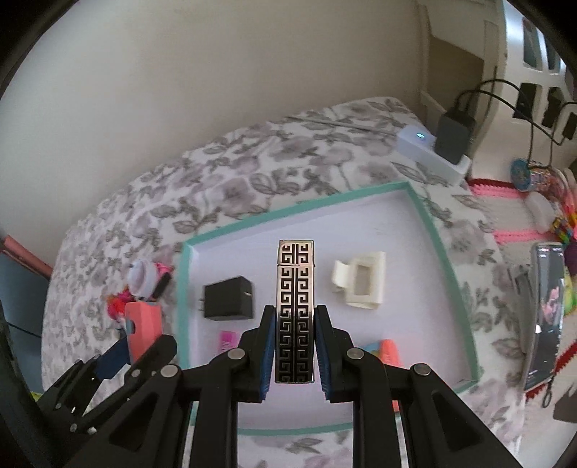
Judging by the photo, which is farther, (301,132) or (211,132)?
(211,132)

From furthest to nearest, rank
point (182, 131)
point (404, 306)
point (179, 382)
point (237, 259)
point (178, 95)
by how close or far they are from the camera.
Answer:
1. point (182, 131)
2. point (178, 95)
3. point (237, 259)
4. point (404, 306)
5. point (179, 382)

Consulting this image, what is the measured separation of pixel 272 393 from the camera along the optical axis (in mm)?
191

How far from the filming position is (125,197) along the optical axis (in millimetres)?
450

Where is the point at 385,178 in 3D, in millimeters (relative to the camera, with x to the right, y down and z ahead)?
(125, -102, 268)

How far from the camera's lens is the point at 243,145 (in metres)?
0.379

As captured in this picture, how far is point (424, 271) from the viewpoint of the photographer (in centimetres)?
20.4

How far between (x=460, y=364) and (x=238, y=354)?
0.212m

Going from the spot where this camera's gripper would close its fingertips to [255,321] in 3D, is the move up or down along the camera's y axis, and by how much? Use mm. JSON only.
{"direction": "down", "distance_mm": 36}

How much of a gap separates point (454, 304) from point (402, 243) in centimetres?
8.9

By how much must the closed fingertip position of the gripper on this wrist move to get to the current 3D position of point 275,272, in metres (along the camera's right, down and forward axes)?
(-0.020, -0.016, 0.119)

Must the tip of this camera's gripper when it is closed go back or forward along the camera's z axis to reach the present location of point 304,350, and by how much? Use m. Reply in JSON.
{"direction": "back", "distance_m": 0.024}

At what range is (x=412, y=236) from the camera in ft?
0.732

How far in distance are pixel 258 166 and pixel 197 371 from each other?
1.079 feet

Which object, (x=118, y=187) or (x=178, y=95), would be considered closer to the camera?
(x=178, y=95)

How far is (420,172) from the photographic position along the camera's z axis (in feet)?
0.850

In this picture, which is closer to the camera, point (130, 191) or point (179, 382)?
point (179, 382)

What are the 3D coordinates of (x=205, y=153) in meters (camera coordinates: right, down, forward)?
(-0.182, -0.209, 0.405)

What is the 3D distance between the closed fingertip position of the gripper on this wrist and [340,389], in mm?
68

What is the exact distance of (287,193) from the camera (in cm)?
29.7

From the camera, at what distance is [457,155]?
0.204 m

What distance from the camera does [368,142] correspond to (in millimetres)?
306

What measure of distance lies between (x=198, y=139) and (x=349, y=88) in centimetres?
36.7

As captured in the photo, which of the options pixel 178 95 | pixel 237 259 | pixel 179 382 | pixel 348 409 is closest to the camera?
pixel 179 382

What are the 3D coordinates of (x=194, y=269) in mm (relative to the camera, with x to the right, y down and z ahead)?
(-129, 21, 274)

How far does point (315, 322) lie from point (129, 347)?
143mm

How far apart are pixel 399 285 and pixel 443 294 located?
51mm
